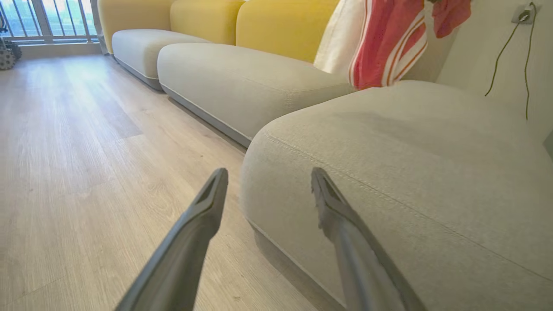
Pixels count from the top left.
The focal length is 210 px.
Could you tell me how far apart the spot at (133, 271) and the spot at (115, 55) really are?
About 7.8 feet, straight-line.

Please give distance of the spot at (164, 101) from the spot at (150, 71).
Approximately 0.8 feet.

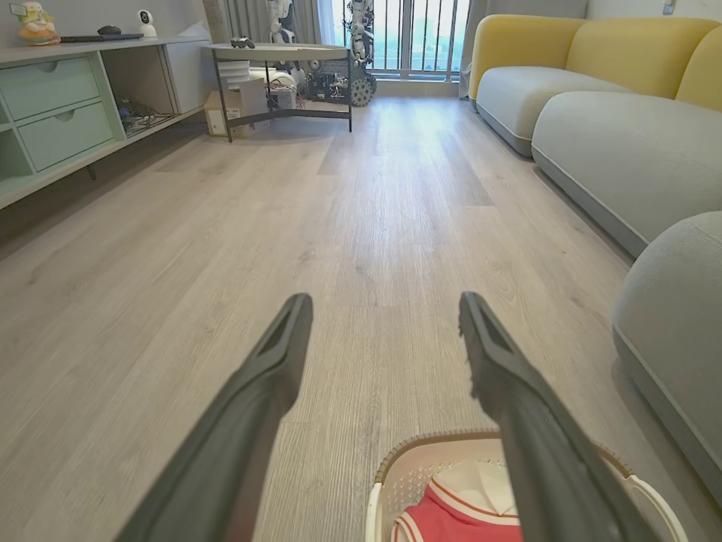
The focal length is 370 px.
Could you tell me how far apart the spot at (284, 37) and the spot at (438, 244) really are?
About 8.7 feet, straight-line.

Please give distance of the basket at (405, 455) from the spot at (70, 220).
Approximately 4.8 feet.

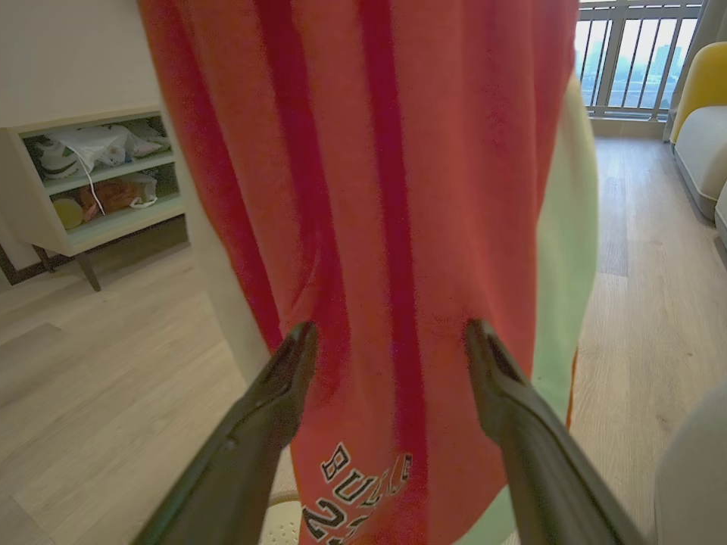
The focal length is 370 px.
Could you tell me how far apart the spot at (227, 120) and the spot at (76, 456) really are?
About 2.9 feet, straight-line.

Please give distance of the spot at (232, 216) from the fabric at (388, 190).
Approximately 0.2 feet.

